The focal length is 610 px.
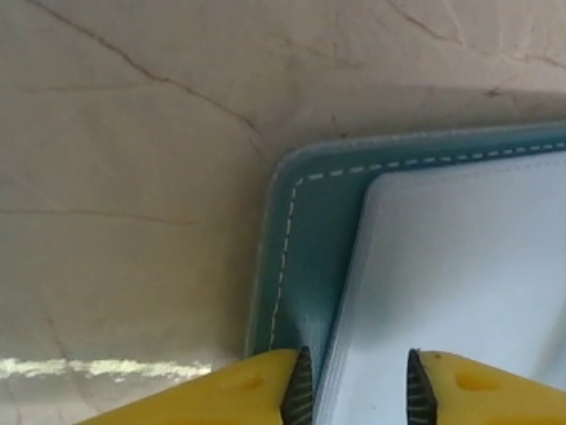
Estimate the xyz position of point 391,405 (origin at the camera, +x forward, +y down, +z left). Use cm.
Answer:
(11.4, 3.6, -2.0)

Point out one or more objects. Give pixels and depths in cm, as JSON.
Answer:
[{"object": "teal cover", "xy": [311, 228], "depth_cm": 8.1}]

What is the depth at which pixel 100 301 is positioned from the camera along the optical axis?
88mm

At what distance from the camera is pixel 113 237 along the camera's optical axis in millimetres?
82

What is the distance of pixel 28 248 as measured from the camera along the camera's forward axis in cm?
7.9

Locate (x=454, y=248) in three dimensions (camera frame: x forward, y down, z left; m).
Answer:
(0.095, 0.006, -0.027)

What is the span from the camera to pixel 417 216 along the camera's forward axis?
0.087 metres

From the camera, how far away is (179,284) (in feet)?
0.298

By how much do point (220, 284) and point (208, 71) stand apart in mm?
35

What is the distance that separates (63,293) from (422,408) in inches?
1.96

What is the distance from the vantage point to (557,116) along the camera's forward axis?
9.8 centimetres

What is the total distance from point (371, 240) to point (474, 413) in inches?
1.07

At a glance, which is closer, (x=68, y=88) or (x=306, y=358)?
(x=68, y=88)

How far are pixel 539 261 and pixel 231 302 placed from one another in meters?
0.056

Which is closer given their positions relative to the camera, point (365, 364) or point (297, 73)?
point (297, 73)

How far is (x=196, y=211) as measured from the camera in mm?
84

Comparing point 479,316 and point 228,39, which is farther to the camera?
point 479,316

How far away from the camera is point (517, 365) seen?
127 millimetres
